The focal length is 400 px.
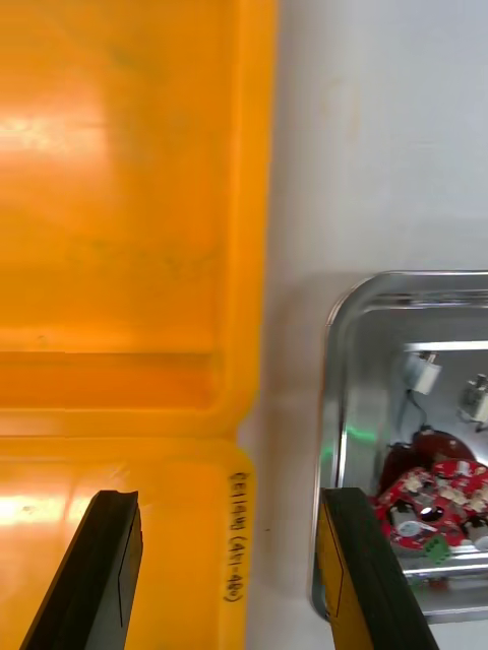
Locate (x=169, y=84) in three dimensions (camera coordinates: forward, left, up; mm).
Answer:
(217, 36, 126)

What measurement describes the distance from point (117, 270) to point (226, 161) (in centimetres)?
9.0

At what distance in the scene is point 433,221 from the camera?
0.246 m

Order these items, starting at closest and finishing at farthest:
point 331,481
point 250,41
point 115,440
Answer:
point 250,41 → point 115,440 → point 331,481

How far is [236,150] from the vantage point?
0.540 ft

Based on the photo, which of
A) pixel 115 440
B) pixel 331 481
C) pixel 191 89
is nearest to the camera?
pixel 115 440

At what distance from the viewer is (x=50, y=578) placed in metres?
0.292

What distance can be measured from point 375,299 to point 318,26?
15.7cm

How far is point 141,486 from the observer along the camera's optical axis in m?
0.278

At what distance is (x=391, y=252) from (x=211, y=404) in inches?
5.79

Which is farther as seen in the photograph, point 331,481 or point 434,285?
point 331,481

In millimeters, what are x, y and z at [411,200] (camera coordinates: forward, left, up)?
(242, -108, 70)

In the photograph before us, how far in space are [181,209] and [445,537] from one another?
0.307 m

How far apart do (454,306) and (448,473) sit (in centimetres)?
11.6

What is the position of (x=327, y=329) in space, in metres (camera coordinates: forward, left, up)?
(0.227, -0.053, -0.008)

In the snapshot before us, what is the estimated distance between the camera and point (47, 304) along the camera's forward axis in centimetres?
24.1

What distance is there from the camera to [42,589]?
0.293 m

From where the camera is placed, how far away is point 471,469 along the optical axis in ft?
0.894

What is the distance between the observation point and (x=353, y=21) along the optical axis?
0.216 metres

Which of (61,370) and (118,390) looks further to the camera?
(61,370)

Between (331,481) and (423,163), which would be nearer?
(423,163)

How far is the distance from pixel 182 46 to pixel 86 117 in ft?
0.212

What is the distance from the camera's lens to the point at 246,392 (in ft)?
0.631
